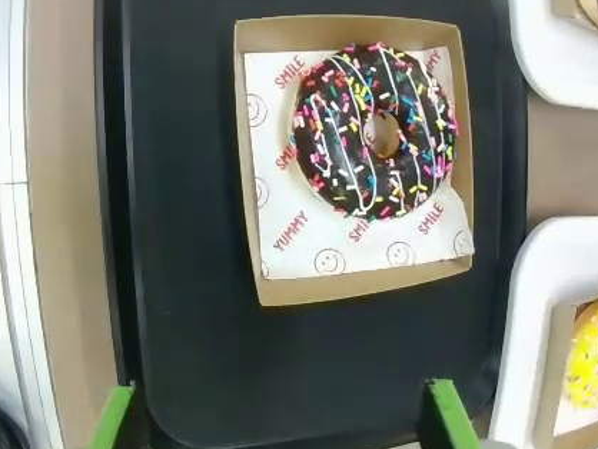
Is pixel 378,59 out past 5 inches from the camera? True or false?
True
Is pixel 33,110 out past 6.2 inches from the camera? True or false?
True
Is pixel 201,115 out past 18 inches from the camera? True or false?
False
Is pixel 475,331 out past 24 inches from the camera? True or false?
False
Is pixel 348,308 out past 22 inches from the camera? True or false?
False
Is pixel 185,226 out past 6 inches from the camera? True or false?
True
